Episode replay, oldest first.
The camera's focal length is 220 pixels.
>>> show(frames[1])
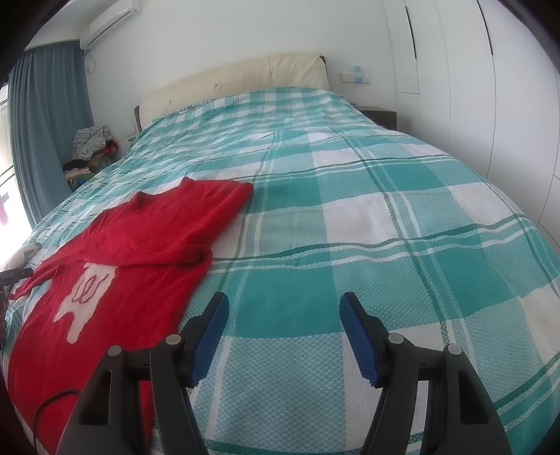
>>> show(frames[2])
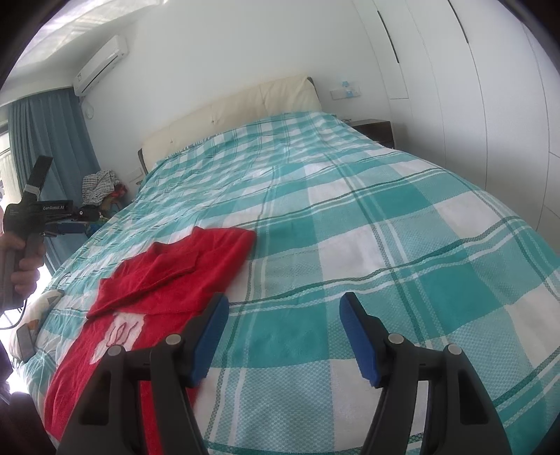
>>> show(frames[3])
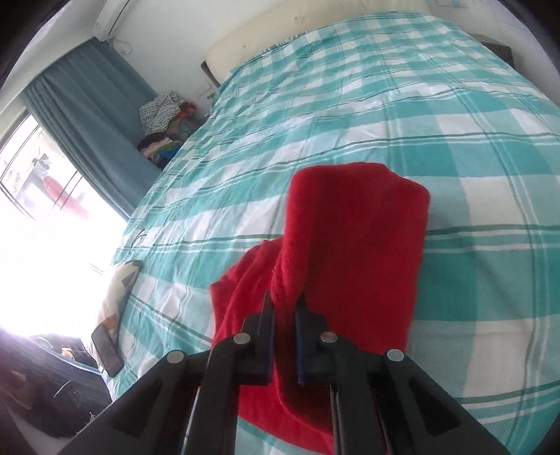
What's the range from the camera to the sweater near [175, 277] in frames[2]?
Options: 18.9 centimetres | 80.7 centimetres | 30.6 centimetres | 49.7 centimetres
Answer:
30.6 centimetres
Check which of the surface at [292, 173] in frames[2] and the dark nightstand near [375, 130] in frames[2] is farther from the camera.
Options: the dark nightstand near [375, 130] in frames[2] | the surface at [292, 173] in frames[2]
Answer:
the dark nightstand near [375, 130] in frames[2]
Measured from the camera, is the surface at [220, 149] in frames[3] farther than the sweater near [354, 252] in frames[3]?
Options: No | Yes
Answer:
Yes
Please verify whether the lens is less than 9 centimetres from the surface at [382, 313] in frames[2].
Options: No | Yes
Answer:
No
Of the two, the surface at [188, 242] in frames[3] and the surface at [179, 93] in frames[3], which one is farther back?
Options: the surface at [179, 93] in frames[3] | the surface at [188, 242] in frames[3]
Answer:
the surface at [179, 93] in frames[3]
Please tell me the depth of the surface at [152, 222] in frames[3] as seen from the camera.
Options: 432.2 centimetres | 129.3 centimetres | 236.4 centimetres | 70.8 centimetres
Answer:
70.8 centimetres
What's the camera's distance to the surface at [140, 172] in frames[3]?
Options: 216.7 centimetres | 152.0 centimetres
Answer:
152.0 centimetres
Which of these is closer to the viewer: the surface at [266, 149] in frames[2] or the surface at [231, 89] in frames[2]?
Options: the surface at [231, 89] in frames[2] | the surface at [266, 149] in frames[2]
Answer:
the surface at [266, 149] in frames[2]
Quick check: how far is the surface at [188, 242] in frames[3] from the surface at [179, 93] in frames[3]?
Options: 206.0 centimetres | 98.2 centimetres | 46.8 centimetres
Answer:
206.0 centimetres
